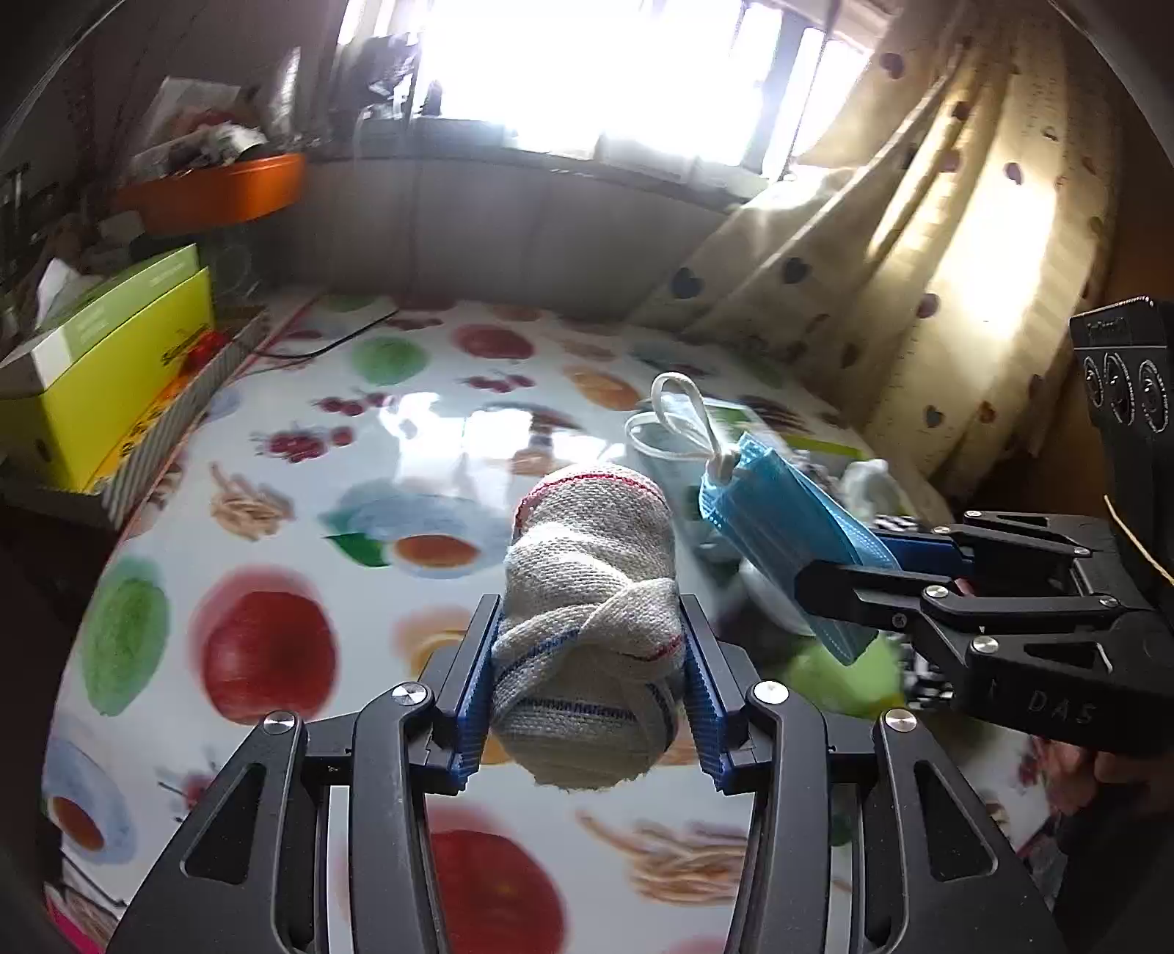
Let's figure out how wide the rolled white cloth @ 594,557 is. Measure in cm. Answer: Probably around 3.9 centimetres.
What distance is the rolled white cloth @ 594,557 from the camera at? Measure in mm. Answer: About 102 millimetres from the camera.
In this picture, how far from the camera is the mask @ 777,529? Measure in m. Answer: 0.135 metres or so.
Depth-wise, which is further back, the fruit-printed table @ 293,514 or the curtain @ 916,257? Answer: It's the curtain.
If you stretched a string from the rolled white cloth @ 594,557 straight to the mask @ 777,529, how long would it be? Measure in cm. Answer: My estimate is 6.8 centimetres.
